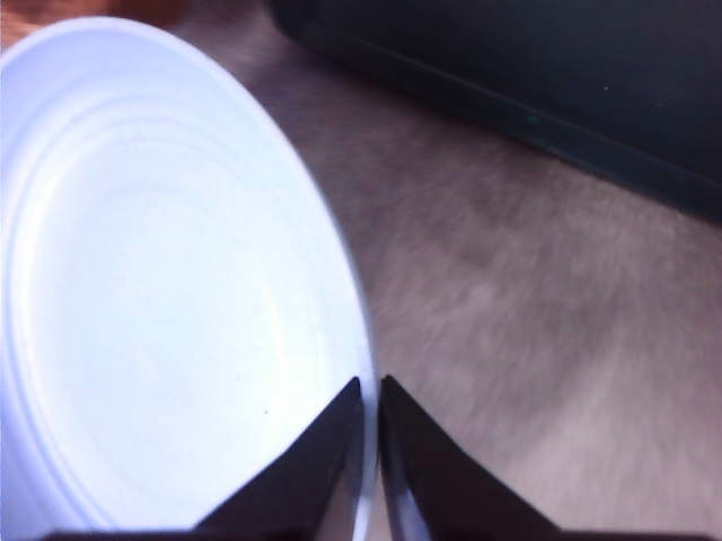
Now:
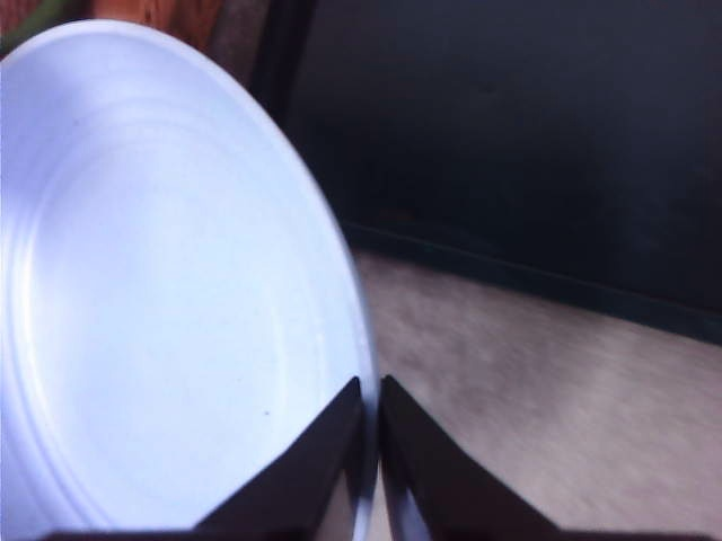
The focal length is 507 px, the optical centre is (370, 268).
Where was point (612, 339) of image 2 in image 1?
out of view
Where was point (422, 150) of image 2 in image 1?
out of view
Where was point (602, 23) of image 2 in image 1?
out of view
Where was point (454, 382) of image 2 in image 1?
[526, 292]
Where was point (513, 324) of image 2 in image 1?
[625, 234]
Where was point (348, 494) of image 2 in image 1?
on the gripper
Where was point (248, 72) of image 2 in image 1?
out of view
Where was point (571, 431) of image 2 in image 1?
[667, 374]
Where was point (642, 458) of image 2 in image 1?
out of view
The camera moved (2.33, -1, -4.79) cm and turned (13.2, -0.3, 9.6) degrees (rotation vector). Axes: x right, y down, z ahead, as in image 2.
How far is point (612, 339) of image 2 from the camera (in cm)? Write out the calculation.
Match in image 1: out of view, so can't triangulate
Estimated depth ≈ 19.5 cm
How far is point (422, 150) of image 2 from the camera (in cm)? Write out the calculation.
Match in image 1: out of view, so can't triangulate
Estimated depth ≈ 23.8 cm
